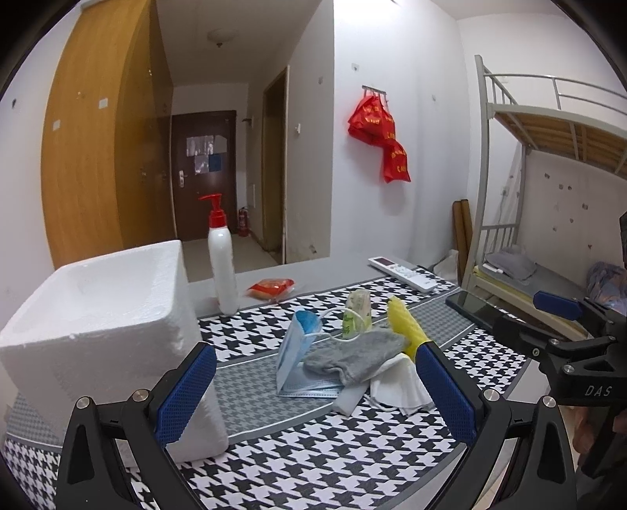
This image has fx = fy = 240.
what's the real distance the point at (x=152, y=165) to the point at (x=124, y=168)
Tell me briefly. Looks like 0.98 meters.
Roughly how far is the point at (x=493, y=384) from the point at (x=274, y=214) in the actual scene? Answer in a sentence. That's roughly 2.82 meters.
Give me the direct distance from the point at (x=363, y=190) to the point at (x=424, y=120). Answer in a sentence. The distance is about 0.86 meters.
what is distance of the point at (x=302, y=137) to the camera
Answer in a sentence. The depth is 1.61 meters.
